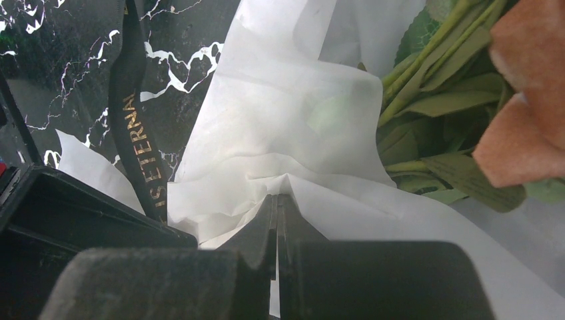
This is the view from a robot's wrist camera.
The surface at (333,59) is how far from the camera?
12.2 centimeters
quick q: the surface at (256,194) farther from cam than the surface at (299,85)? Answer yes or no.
Yes
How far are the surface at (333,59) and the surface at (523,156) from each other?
8.0 centimeters
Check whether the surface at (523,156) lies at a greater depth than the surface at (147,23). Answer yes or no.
No
